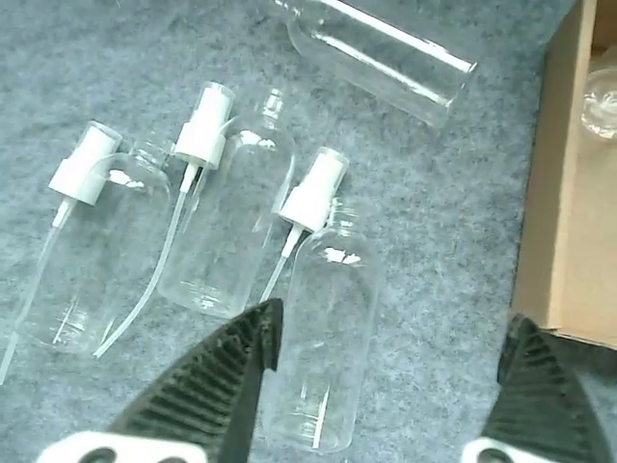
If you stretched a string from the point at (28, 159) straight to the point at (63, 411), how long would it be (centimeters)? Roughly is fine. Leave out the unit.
14
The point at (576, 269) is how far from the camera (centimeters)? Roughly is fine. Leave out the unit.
22
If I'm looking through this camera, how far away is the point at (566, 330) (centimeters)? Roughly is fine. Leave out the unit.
17
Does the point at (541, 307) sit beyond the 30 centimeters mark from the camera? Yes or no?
no
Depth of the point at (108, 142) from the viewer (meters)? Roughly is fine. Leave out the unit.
0.24
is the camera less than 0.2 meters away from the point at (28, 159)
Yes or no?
no
